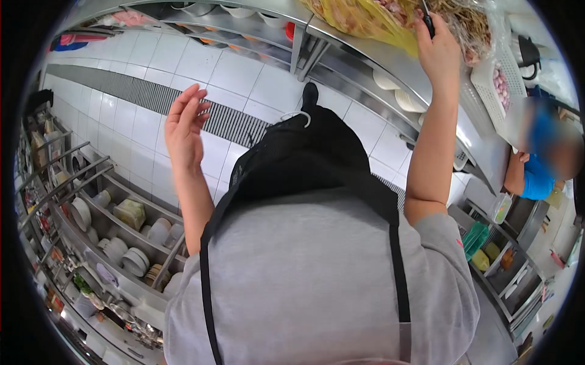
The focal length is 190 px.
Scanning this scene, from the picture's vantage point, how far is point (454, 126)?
0.189 m

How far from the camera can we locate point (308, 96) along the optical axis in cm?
104.2

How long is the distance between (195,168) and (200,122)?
7.7 centimetres

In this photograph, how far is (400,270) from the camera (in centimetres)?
12.7

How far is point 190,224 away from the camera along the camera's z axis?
0.270m

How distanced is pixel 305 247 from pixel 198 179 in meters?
0.206

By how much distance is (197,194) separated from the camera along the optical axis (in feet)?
0.867

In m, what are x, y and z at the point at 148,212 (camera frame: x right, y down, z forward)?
(-1.128, 0.234, 1.028)

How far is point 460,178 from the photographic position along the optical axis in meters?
1.419

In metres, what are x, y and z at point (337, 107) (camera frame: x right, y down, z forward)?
(0.223, -0.459, 1.099)

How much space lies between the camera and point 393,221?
6.46 inches

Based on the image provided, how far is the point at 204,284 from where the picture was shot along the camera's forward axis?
0.443ft

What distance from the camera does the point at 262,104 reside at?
3.532ft

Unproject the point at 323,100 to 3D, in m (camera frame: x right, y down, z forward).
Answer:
(0.135, -0.489, 1.077)
